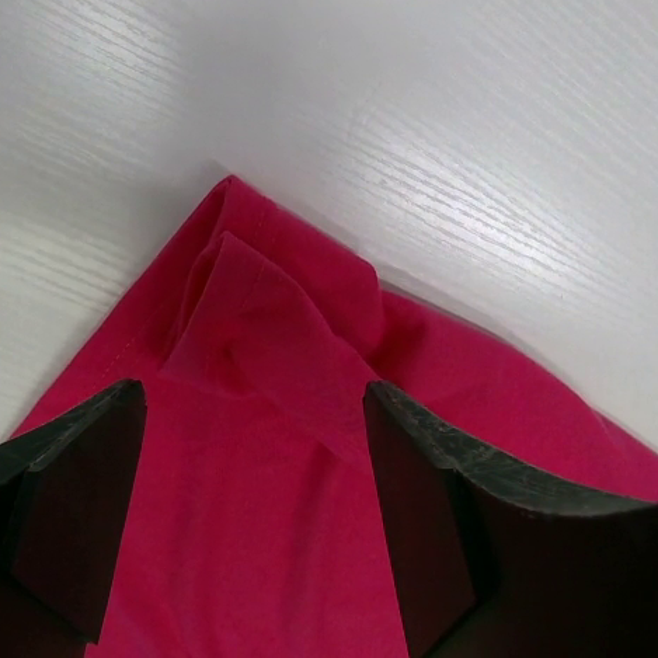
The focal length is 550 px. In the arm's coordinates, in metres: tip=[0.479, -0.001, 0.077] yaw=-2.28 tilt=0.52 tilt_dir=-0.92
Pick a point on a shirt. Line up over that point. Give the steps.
Shirt: pixel (264, 321)
Spot straight below the gripper: (242, 324)
Offset right in the image: about 0.008 m
Offset up in the image: about 0.000 m
Image right, in the arm's axes = (cos(yaw), sin(yaw)) = (cos(-2.28), sin(-2.28)) = (-0.651, -0.759)
Image up, in the arm's axes = (-sin(yaw), cos(yaw)) = (0.759, -0.651)
Move = offset right * image right + offset up * image up = 0.008 * (-0.651, -0.759) + 0.000 * (0.759, -0.651) = (-0.005, -0.006) m
New position = tip + move = (0.479, -0.001) + (-0.005, -0.006) = (0.474, -0.007) m
Length of the move = sqrt((-0.005)^2 + (-0.006)^2) = 0.008 m
Already lined up (within 0.02 m)? 0.008 < 0.02, so yes
